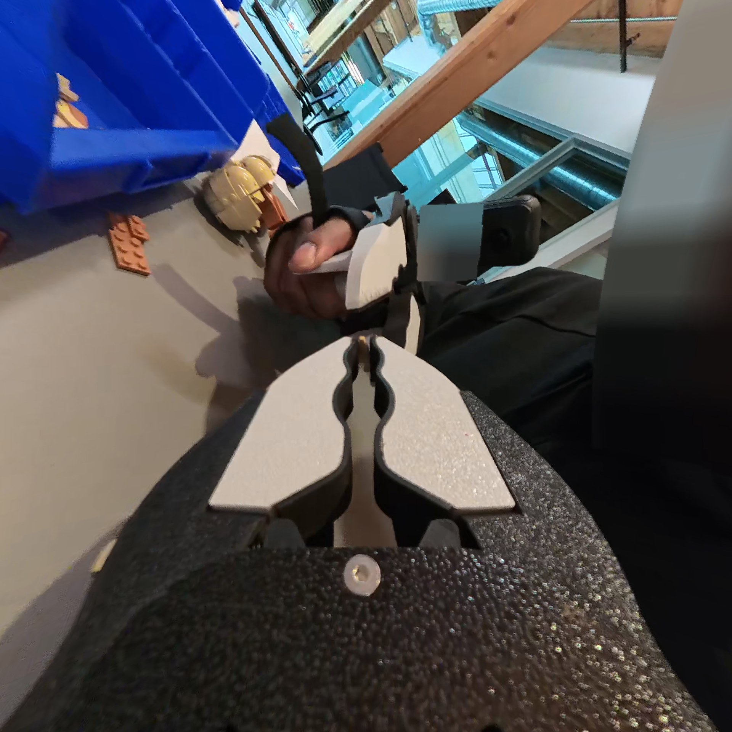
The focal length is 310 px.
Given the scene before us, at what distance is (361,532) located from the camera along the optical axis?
229 millimetres

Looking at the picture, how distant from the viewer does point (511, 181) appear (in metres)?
2.703

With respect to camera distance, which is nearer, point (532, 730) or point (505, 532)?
point (532, 730)

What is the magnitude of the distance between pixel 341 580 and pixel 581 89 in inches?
165.82

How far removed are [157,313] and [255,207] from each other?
0.143m

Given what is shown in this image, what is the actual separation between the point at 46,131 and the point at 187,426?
119mm

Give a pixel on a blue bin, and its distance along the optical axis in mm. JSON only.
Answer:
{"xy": [119, 99], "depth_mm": 235}

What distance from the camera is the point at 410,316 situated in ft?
0.625

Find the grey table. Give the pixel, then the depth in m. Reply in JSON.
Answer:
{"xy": [99, 376], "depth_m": 0.132}

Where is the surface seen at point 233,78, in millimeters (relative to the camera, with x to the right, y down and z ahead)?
(-101, -220, 235)

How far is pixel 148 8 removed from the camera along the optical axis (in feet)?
0.694

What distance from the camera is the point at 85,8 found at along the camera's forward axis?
0.685ft

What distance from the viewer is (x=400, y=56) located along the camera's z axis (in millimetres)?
4819

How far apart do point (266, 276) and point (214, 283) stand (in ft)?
0.126

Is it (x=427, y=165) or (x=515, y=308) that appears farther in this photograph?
(x=427, y=165)

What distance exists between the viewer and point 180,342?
0.177m

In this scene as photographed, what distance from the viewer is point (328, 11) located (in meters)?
4.448

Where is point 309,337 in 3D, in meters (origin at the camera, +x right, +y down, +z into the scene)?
(-0.058, -0.029, 0.313)

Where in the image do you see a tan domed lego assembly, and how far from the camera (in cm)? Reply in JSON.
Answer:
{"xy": [237, 198], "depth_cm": 25.6}

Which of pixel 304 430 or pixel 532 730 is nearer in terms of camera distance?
pixel 532 730
